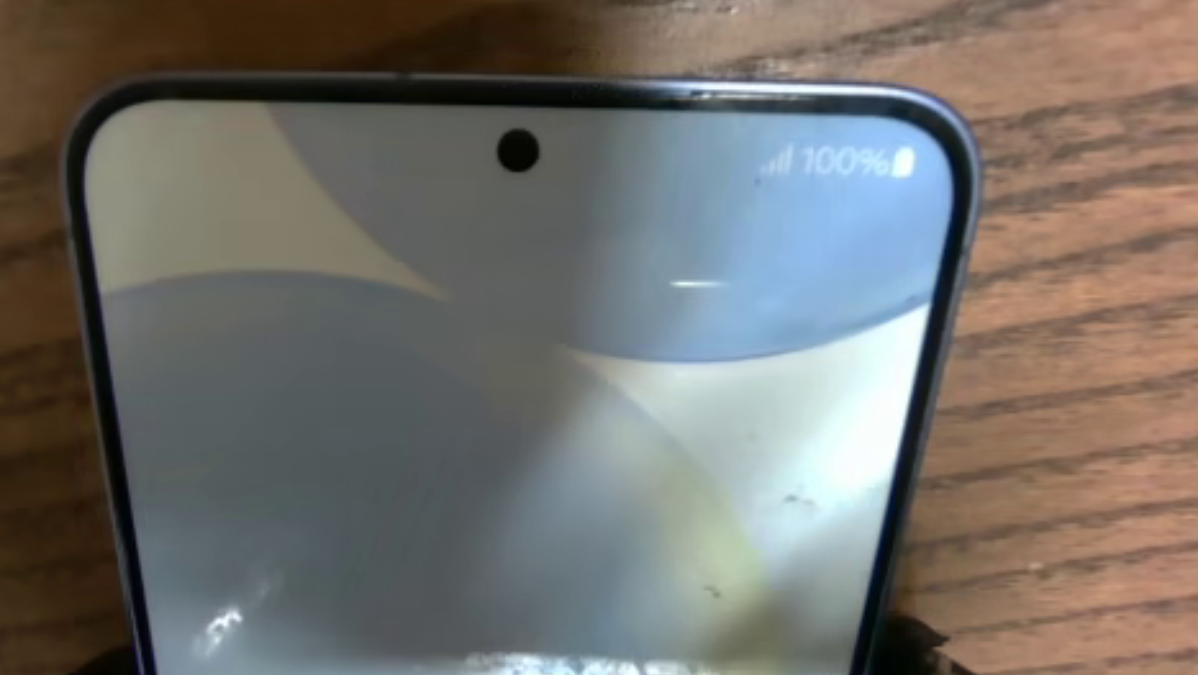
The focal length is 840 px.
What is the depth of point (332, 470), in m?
0.08
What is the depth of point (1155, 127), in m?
0.07
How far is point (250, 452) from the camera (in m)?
0.08
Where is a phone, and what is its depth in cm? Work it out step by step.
Location: (516, 322)
Edges: (106, 465), (917, 465)
Size in pixels = 917 - 106 = 811 px
Actual size ≈ 7.7 cm
Distance = focal length × actual size / size in pixels = 840 × 7.7 / 811 = 8.0 cm
